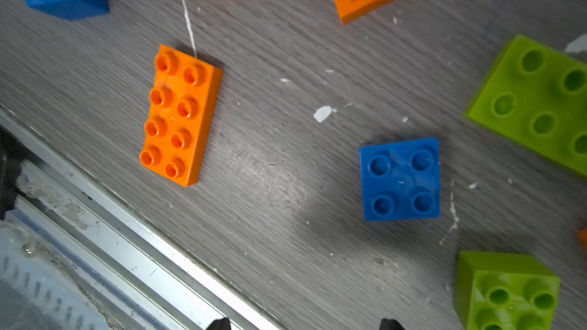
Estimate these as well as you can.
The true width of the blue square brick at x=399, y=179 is 3.1 centimetres.
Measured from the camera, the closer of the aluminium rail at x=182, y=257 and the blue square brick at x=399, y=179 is the blue square brick.
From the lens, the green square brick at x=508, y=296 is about 10.0 centimetres away.
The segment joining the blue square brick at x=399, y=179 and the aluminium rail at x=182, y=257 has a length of 14.2 centimetres.
